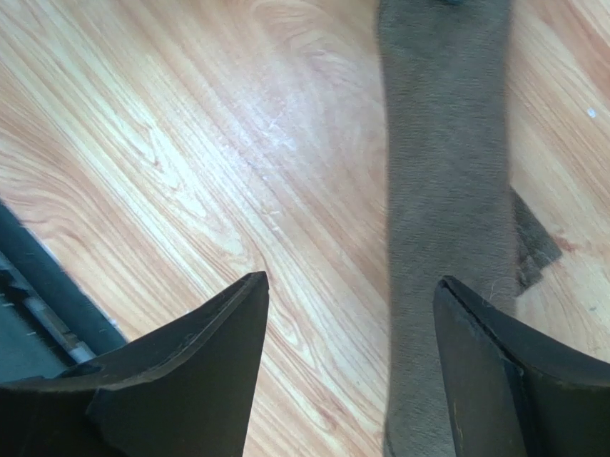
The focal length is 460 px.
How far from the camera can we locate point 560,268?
20.3cm

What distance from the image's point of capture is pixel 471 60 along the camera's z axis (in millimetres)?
192

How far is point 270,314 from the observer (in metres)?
0.238

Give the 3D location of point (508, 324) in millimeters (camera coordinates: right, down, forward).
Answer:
(44, 21, 95)

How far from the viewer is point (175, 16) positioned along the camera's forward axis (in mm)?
223

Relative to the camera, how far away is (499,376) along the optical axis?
7.8 centimetres

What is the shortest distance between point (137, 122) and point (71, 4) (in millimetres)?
63

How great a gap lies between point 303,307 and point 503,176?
115 millimetres

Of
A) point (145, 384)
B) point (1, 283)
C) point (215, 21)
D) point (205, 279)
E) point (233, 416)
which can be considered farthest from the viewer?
point (1, 283)

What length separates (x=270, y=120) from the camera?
0.221 meters

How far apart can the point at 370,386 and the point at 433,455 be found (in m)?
0.045

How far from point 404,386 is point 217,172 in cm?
14.1

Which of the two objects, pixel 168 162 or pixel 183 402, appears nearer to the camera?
pixel 183 402

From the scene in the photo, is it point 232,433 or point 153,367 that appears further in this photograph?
point 232,433

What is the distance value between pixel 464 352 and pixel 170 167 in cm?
17.8

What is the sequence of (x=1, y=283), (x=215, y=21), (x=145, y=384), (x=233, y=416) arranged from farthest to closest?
(x=1, y=283)
(x=215, y=21)
(x=233, y=416)
(x=145, y=384)

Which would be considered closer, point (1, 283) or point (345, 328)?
point (345, 328)

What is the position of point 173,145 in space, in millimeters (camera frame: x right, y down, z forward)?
(-64, -41, 234)

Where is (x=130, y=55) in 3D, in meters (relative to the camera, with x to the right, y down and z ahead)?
(-0.083, -0.084, 0.231)

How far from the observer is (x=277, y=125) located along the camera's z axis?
0.221 meters

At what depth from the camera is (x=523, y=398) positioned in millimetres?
67

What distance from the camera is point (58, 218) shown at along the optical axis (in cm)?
25.4
